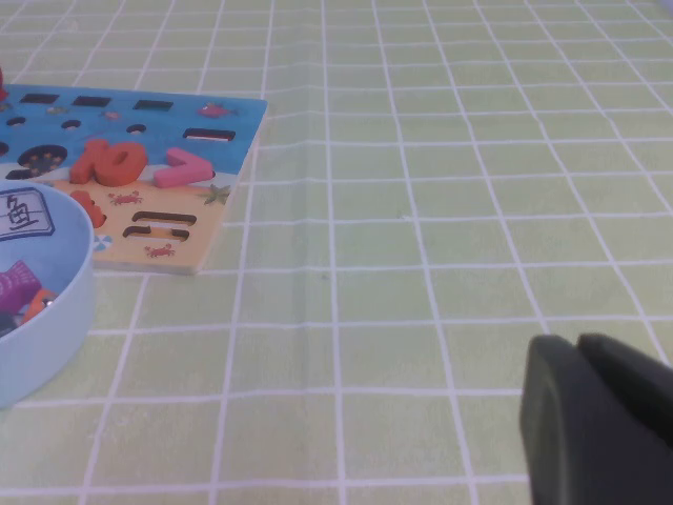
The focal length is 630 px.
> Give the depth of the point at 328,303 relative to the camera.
About 305 mm
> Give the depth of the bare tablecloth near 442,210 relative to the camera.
About 359 mm
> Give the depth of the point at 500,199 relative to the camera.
About 366 mm
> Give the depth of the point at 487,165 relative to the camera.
About 391 mm
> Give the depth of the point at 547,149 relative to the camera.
About 403 mm
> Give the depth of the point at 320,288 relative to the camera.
About 313 mm
